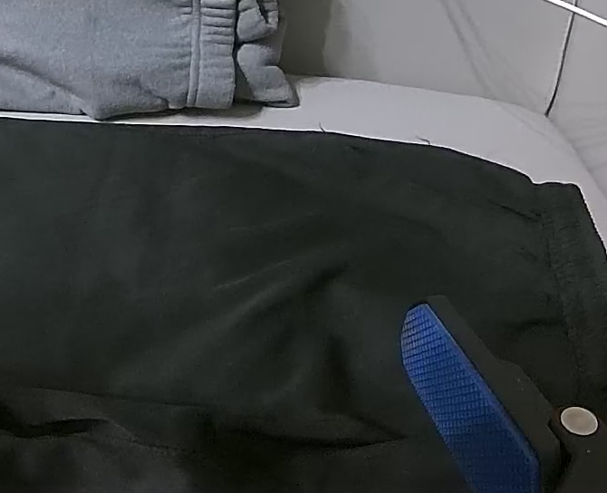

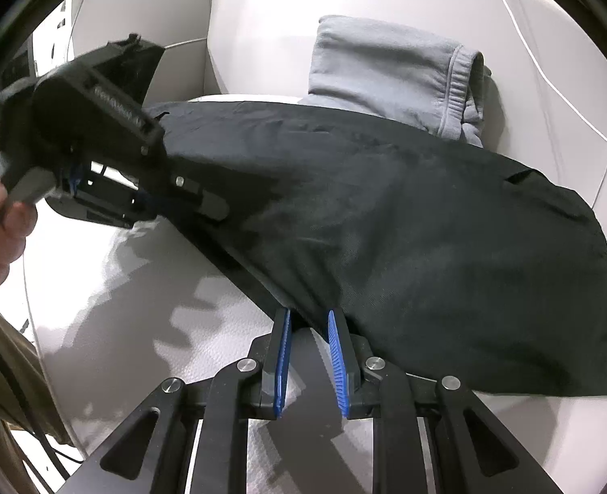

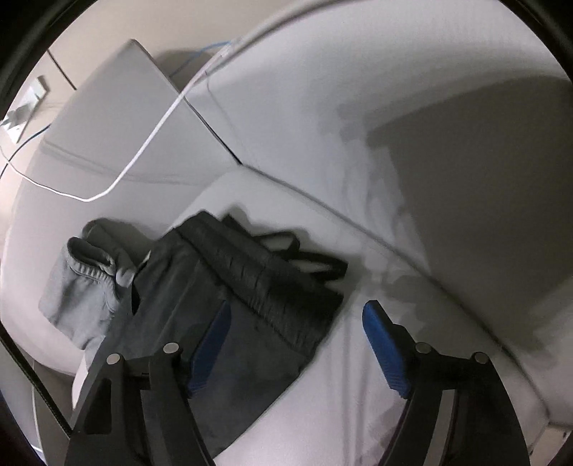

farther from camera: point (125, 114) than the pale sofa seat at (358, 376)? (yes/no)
Yes.
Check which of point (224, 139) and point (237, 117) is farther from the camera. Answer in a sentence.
Looking at point (224, 139) and point (237, 117), the one further back is point (224, 139).
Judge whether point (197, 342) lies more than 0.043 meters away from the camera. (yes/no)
Yes.
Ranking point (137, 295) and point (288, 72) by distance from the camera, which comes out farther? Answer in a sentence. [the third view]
Of the pair point (137, 295) and point (288, 72), the one farther out is point (137, 295).
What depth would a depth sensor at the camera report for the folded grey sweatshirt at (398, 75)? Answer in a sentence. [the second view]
The camera's distance to the folded grey sweatshirt at (398, 75) comes out to 0.321 meters.
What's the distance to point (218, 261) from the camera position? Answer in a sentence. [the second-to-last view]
Point (218, 261) has a depth from the camera of 0.173 meters.
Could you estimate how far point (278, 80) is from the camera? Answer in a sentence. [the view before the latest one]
In camera coordinates, point (278, 80) has a depth of 0.521 meters.
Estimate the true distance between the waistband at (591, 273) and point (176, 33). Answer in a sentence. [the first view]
A string stretched from the waistband at (591, 273) to point (176, 33) would measure 0.342 meters.
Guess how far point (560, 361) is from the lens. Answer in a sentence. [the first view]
The z-distance from the camera to point (560, 361) is 0.306 meters.
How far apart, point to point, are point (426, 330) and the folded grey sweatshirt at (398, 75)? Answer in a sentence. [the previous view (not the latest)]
The distance separating point (426, 330) and the folded grey sweatshirt at (398, 75) is roughly 0.395 meters.
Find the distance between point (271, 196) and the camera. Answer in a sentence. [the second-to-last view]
Looking through the camera, point (271, 196) is about 0.206 meters away.
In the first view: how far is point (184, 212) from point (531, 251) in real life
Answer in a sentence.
The 3D distance between point (531, 251) and point (184, 212) comes to 0.228 meters.
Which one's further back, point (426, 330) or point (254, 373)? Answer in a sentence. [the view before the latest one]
Comparing how far point (426, 330) and point (254, 373) are from the camera, the farther is point (426, 330).
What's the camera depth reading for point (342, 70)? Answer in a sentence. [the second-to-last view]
Relative to the camera, point (342, 70) sits at a depth of 0.368 meters.
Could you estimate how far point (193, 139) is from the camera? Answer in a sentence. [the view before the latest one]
Point (193, 139) appears at a camera distance of 0.291 meters.
